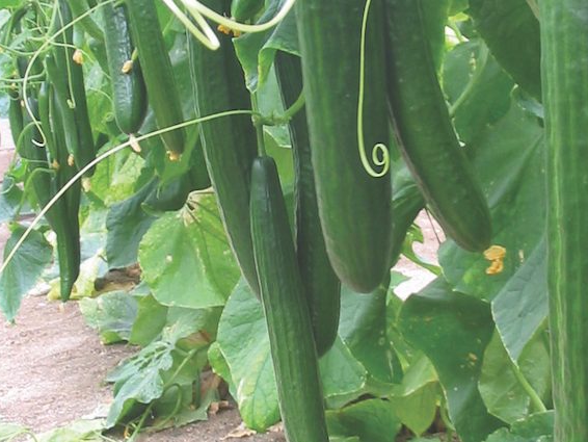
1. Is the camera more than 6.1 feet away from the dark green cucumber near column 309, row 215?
No
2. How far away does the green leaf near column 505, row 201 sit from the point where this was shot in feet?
~5.1 feet
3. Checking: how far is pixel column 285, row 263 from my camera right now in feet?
~3.7 feet
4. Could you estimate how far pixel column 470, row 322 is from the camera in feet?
~5.9 feet
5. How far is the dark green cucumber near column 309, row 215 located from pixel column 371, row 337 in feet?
~2.3 feet
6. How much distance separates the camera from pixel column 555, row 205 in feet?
~2.9 feet
